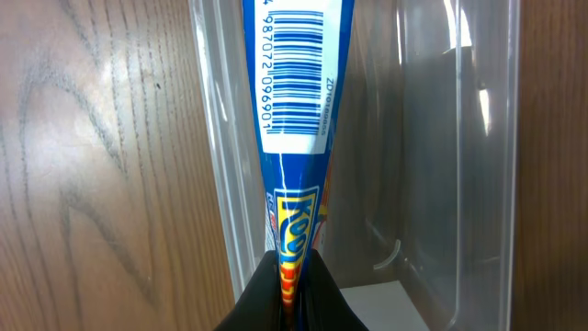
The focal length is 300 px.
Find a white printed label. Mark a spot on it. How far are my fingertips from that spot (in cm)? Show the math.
Where the fingertips would meet: at (290, 273), depth ≈ 9.5 cm
White printed label: at (297, 24), depth ≈ 6.7 cm
Ahead = object depth - fingertip depth = 6.7 - 9.5 = -2.8 cm
Right of the fingertips ≈ 0.2 cm
Down from the fingertips ≈ -6.7 cm
Distance = √(ahead² + right² + down²) = √((-2.8)² + 0.2² + (-6.7)²) = 7.3 cm
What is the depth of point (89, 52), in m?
0.210
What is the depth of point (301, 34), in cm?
6.8
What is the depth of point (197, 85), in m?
0.217
